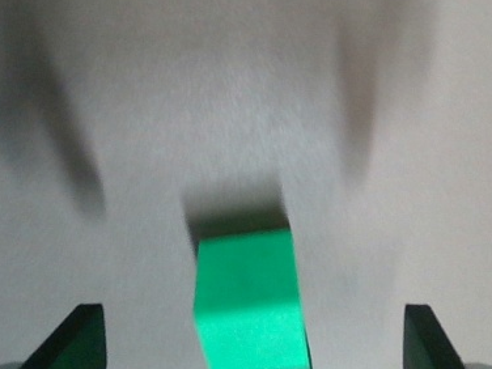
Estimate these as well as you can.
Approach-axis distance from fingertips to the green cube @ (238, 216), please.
That'd be 29 mm.
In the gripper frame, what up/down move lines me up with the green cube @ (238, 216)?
Move 33 mm up.
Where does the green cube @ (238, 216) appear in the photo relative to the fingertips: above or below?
In the photo, the green cube @ (238, 216) is above the fingertips.
